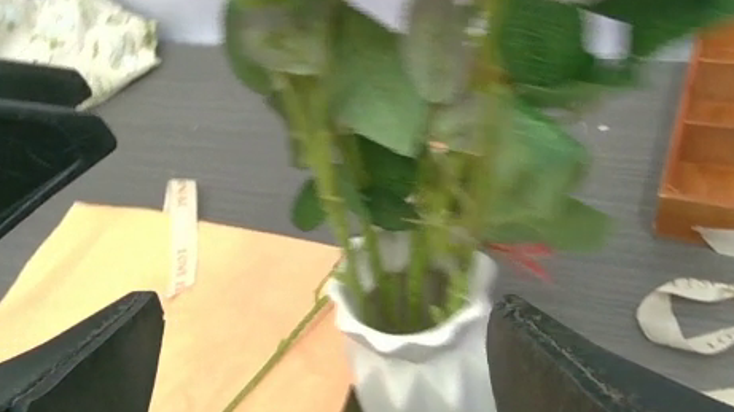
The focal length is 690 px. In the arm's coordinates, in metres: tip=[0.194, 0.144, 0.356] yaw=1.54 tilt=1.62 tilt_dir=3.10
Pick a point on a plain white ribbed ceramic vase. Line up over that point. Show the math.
Plain white ribbed ceramic vase: pixel (422, 376)
Spot straight below the gripper: below the image
Gap right in the image ≈ 0.009 m
Gap up in the image ≈ 0.062 m
Image right, in the arm's axes = (cos(yaw), sin(yaw)) = (cos(1.54), sin(1.54)) = (0.031, 1.000)
Image up, in the arm's axes = (-sin(yaw), cos(yaw)) = (-1.000, 0.031)
Move = gap right · image right + gap up · image up = 0.009 · (0.031, 1.000) + 0.062 · (-1.000, 0.031) = (-0.062, 0.011) m
Goal = tip + move = (0.194, 0.144) + (-0.062, 0.011) = (0.132, 0.155) m
Distance to move = √((-0.062)² + 0.011²) = 0.063 m
Already lined up (within 0.02 m)? 0.063 ≥ 0.02, so no
